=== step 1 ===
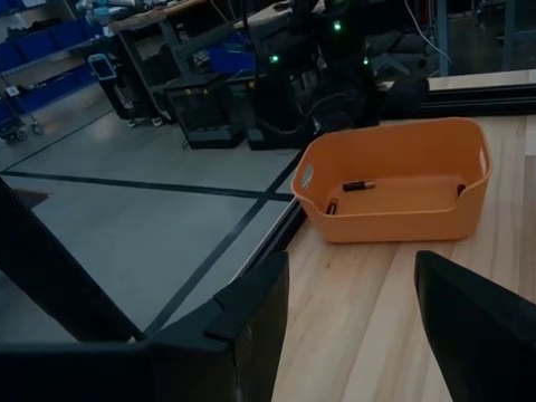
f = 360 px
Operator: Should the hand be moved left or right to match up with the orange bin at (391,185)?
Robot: right
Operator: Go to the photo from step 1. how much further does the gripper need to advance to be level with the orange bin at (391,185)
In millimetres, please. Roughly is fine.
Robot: 352
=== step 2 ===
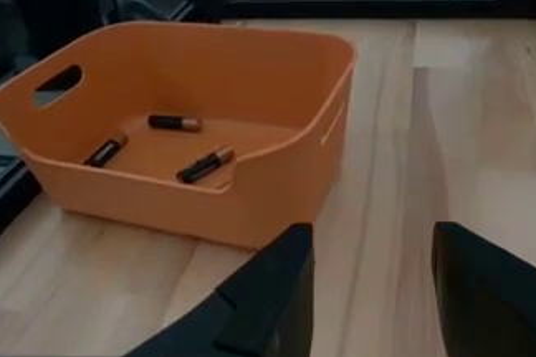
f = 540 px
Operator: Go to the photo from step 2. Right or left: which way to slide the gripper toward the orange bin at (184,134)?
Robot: left
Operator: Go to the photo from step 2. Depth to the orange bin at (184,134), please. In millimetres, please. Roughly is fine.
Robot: 407
